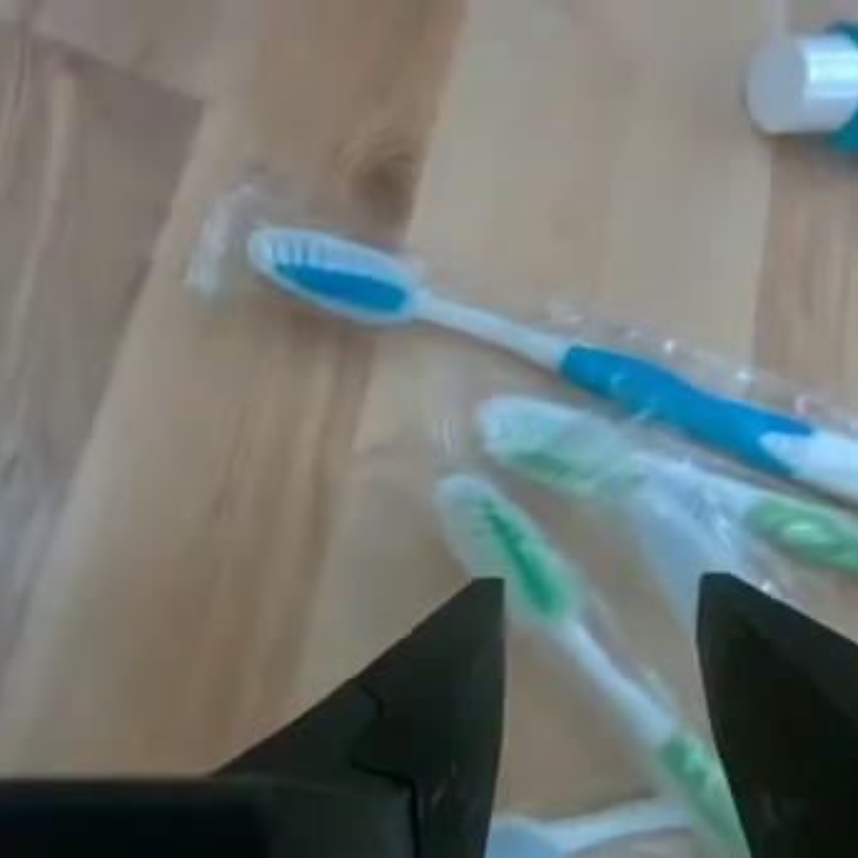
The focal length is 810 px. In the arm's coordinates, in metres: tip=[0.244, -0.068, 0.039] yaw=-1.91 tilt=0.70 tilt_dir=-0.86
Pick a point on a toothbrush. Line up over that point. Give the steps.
Toothbrush: at (327, 270)
Going straight down, the gripper lands at: (483, 617)
Gap right in the image ≈ -0.034 m
Gap up in the image ≈ 0.063 m
Image right, in the arm's axes = (cos(yaw), sin(yaw)) = (cos(-1.91), sin(-1.91)) = (-0.333, -0.943)
Image up, in the arm's axes = (-sin(yaw), cos(yaw)) = (0.943, -0.333)
Move = gap right * image right + gap up * image up = -0.034 * (-0.333, -0.943) + 0.063 * (0.943, -0.333) = (0.071, 0.011) m
New position = tip + move = (0.244, -0.068) + (0.071, 0.011) = (0.315, -0.057) m
Distance to move = sqrt(0.071^2 + 0.011^2) = 0.072 m
Lined up before moving (within 0.02 m)? 0.072 >= 0.02, so no
